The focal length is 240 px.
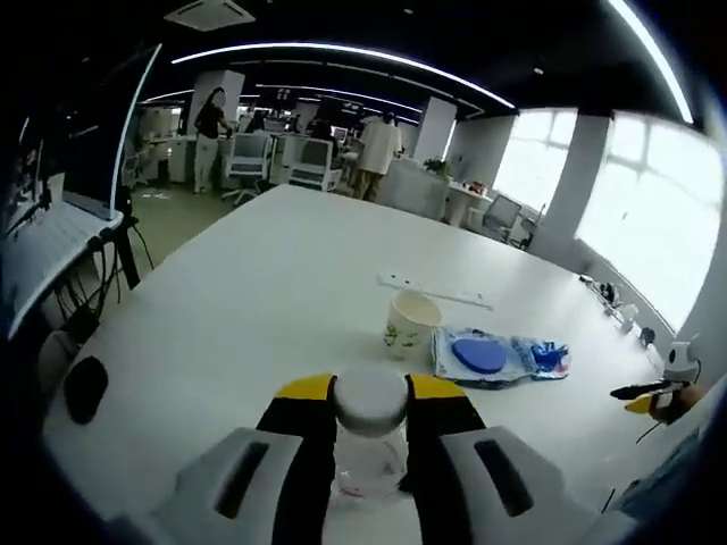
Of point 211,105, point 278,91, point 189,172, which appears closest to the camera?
point 211,105

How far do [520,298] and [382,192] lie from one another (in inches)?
48.51

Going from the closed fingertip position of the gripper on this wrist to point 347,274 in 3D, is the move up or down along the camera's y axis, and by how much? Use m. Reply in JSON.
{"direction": "up", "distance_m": 0.043}

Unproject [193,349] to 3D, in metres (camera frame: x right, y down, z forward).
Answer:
(-0.235, 0.104, 0.240)

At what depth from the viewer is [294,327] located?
33.3 centimetres

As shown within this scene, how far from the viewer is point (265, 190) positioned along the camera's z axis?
3.094m

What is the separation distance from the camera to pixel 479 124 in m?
4.544

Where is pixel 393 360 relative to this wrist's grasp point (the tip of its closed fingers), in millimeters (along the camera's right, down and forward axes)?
(34, 80, 205)

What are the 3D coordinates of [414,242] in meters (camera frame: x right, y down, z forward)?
(0.133, -0.088, 0.743)

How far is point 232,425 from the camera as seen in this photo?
0.183 meters

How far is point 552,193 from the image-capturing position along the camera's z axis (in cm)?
243.9

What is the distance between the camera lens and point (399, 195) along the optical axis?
160.3 cm

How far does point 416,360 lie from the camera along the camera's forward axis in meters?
0.339

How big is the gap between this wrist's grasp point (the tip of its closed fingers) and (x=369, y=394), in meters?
0.034

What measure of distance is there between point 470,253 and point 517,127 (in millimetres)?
4179

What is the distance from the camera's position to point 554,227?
2309mm

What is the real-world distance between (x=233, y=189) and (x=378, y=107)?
4.154 meters

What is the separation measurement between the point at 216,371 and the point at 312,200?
2.422ft

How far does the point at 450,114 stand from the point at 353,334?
6.215 metres

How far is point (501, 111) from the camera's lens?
360.0cm

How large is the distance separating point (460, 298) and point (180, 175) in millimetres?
4262

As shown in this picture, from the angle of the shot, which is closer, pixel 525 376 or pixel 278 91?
pixel 525 376

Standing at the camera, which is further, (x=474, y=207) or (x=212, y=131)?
(x=474, y=207)

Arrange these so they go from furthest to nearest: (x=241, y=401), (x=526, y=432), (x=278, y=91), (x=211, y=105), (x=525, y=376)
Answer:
1. (x=278, y=91)
2. (x=211, y=105)
3. (x=525, y=376)
4. (x=526, y=432)
5. (x=241, y=401)

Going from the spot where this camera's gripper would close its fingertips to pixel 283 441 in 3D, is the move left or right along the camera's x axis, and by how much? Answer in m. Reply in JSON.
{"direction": "left", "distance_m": 0.025}

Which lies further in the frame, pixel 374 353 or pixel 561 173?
pixel 561 173

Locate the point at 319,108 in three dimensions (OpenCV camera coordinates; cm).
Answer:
(-69.9, -218.4, 265.2)
